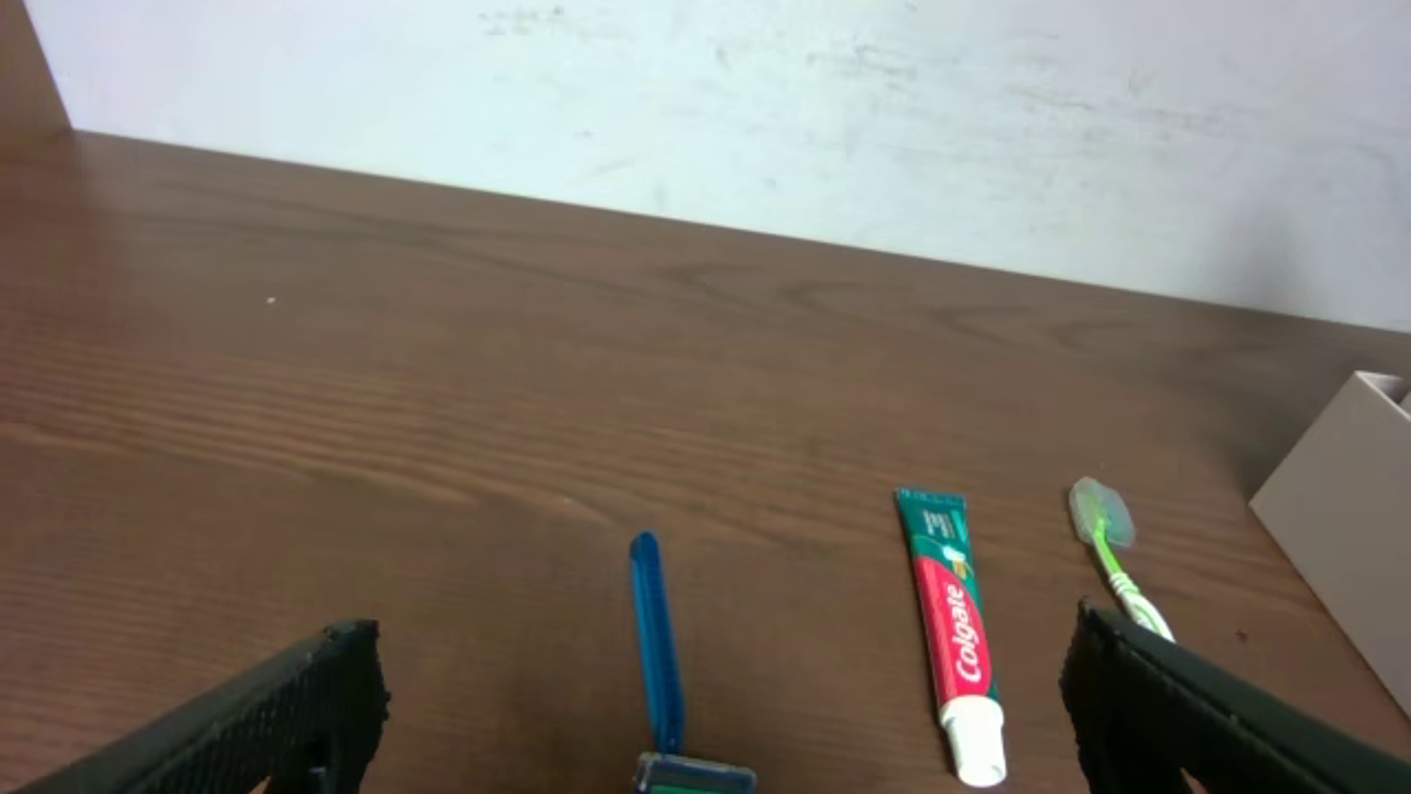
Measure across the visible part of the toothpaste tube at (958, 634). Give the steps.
Real size ≈ 2.2 cm
Opposite edges: (928, 641), (982, 630)
Size in the image = √((982 − 928)² + (641 − 630)²) = 55 px
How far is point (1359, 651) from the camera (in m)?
0.317
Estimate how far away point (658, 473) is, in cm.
35.2
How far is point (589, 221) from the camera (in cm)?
57.2
